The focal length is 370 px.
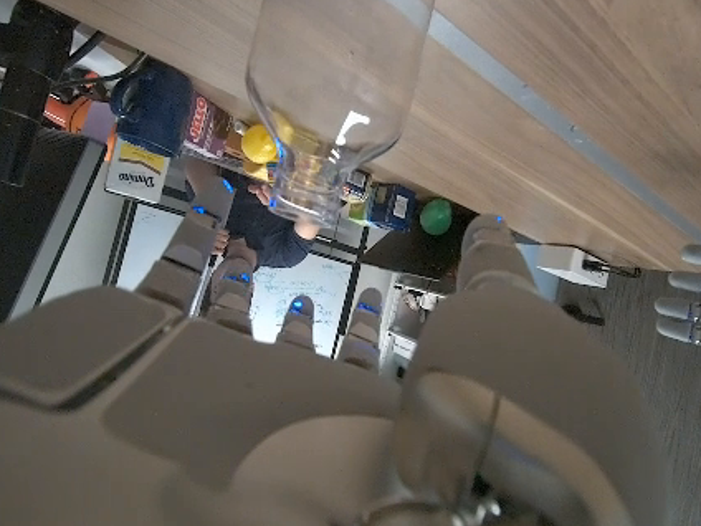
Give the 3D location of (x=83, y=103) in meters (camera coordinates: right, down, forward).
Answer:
(-0.514, -0.286, 0.732)

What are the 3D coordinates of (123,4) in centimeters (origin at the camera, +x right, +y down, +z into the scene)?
(-18.1, -19.1, 30.0)

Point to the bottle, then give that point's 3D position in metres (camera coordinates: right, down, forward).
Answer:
[338, 62], at (-0.004, -0.058, 0.114)

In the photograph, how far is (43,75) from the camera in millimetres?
382

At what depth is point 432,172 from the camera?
49.0 centimetres

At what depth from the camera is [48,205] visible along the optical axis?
523mm

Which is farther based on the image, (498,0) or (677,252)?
(677,252)

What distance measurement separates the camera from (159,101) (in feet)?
1.656

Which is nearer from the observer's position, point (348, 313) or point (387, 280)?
point (348, 313)

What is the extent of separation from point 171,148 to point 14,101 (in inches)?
6.78

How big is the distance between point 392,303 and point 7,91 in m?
2.210

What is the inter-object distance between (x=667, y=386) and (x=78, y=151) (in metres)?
1.794

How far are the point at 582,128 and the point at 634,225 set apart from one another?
0.900ft

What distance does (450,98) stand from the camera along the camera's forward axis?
293 mm

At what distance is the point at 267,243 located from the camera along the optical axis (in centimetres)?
147.7

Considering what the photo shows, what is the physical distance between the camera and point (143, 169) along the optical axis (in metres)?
0.735

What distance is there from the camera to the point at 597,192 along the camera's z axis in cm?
39.4

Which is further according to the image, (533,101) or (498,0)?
(533,101)
